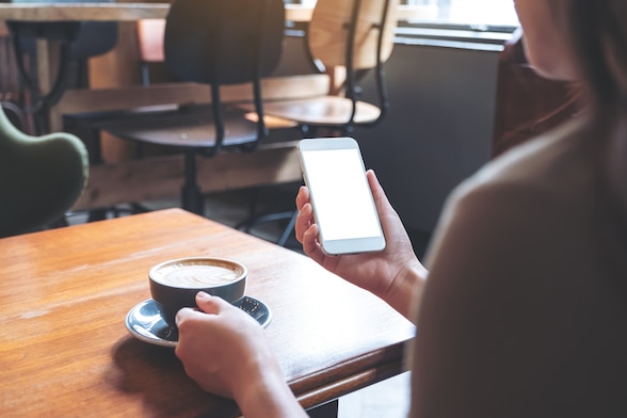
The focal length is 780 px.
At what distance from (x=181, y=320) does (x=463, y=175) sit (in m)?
2.51

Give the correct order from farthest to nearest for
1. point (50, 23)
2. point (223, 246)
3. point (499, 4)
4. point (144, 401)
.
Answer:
point (499, 4)
point (50, 23)
point (223, 246)
point (144, 401)

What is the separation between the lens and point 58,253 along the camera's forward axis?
109 cm

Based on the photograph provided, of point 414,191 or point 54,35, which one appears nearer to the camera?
point 54,35

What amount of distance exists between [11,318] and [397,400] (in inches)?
53.7

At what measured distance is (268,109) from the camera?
283 centimetres

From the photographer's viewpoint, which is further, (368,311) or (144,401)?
(368,311)

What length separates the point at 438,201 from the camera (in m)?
3.27

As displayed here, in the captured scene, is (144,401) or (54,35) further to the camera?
(54,35)

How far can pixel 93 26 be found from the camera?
3.42 metres

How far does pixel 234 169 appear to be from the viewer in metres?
2.93

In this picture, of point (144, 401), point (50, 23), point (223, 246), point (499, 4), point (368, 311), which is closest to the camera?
point (144, 401)

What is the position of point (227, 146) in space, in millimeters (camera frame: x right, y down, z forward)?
(-269, -196, 2461)

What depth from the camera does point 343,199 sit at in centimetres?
90

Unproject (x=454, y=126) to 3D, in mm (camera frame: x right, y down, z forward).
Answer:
(565, -330, 3134)

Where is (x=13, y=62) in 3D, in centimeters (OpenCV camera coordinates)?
(-165, -80, 432)

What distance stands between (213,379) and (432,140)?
266 centimetres

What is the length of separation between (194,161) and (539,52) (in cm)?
219

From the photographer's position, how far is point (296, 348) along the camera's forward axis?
2.62ft

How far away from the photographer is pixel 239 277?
809 mm

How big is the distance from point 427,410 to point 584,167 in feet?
0.49

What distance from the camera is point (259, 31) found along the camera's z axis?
236 cm

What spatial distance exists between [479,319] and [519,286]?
3 cm
